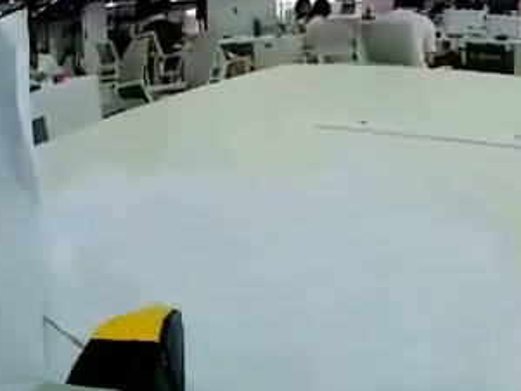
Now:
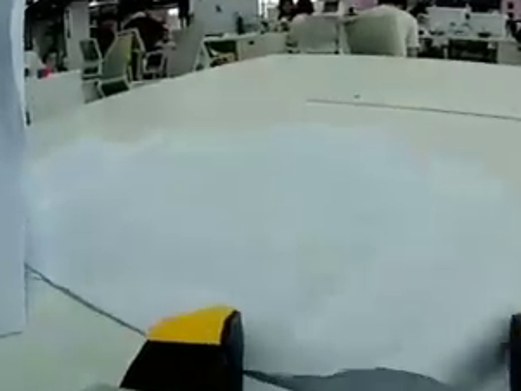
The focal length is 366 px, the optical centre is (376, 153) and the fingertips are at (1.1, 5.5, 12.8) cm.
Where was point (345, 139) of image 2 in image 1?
[351, 175]
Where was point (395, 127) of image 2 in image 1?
[402, 160]
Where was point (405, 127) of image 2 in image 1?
[412, 160]
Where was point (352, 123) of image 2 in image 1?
[361, 152]
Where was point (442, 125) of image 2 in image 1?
[449, 157]
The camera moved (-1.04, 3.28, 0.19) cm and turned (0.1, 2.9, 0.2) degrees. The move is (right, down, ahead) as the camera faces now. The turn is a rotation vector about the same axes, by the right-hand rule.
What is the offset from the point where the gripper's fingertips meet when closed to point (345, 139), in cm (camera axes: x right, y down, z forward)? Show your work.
Same point in image 1: (351, 175)
Lens distortion: small
Without the rotation = (351, 175) rotated by (-0.1, -2.9, -0.2) degrees = (332, 176)
Parallax in y = 176 - 139 = 37 px
Pixels from centre = 176 - 153 = 23 px
Depth = (focal length * move down - pixels from centre * move ahead) / parallax = (366 * 3.28 - 23 * 0.19) / 37 = (1200.48 - 4.37) / 37 = 1196.11 / 37 = 32.3 cm
Right of the camera = (x - centre x) * depth / focal length = (345 - 376) * 32.3 / 366 = -2.7 cm
Down from the camera = (y - centre y) * depth / focal length = (139 - 153) * 32.3 / 366 = -1.2 cm
From the fingertips = (right, down, depth) - fingertips = (-2.7, -1.2, 32.3) - (1.1, 5.5, 12.8) = (-3.8, -6.7, 19.5) cm
Between the fingers? no
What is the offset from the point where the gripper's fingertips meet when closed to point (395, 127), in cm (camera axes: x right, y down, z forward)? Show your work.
Same point in image 1: (402, 160)
Lens distortion: small
Without the rotation = (402, 160) rotated by (-0.1, -2.9, -0.2) degrees = (383, 161)
Parallax in y = 161 - 127 = 34 px
Pixels from centre = 161 - 153 = 8 px
Depth = (focal length * move down - pixels from centre * move ahead) / parallax = (366 * 3.28 - 8 * 0.19) / 34 = (1200.48 - 1.52) / 34 = 1198.96 / 34 = 35.3 cm
Right of the camera = (x - centre x) * depth / focal length = (395 - 376) * 35.3 / 366 = 1.8 cm
Down from the camera = (y - centre y) * depth / focal length = (127 - 153) * 35.3 / 366 = -2.5 cm
From the fingertips = (right, down, depth) - fingertips = (1.8, -2.5, 35.3) - (1.1, 5.5, 12.8) = (0.7, -8.0, 22.5) cm
Between the fingers? no
